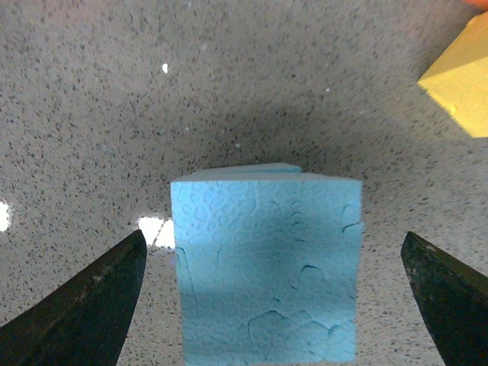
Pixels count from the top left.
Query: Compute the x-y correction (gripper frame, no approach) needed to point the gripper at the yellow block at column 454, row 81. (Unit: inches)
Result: 4.8 inches right; 1.2 inches up.
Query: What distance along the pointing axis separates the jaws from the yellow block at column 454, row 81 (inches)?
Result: ~4.6 inches.
